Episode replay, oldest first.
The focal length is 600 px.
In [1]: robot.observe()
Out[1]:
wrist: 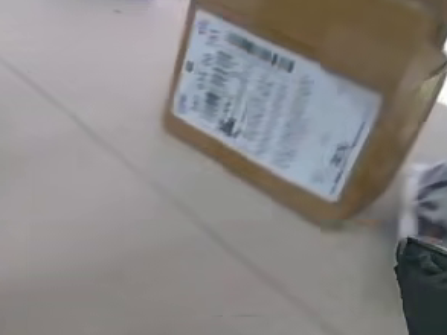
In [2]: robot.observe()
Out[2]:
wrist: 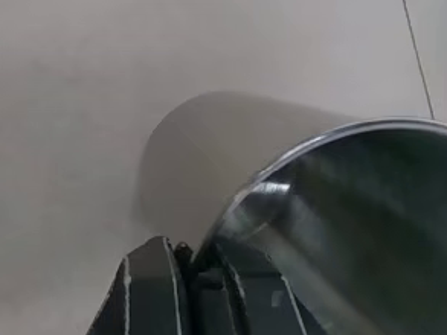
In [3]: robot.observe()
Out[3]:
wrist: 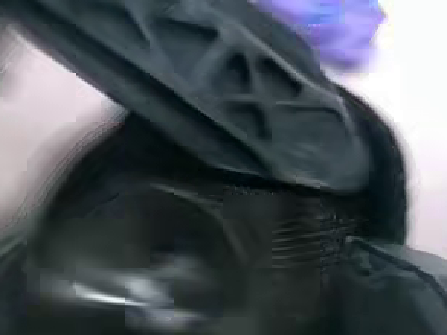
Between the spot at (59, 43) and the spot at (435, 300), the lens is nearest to the spot at (435, 300).
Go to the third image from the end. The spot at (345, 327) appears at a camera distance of 29 cm.
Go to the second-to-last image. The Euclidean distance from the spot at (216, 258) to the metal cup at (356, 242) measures 6 cm.
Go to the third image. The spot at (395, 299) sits 8 cm from the camera.
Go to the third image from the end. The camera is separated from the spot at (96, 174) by 34 cm.
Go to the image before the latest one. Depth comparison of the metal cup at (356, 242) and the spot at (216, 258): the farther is the metal cup at (356, 242).
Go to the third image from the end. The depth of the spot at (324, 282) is 32 cm.
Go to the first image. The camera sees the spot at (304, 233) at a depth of 35 cm.
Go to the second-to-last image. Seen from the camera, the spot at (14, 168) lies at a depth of 14 cm.
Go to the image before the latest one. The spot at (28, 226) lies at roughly 14 cm from the camera.
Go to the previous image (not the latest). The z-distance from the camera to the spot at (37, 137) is 15 cm.
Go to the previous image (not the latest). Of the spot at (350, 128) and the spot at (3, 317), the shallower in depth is the spot at (350, 128).
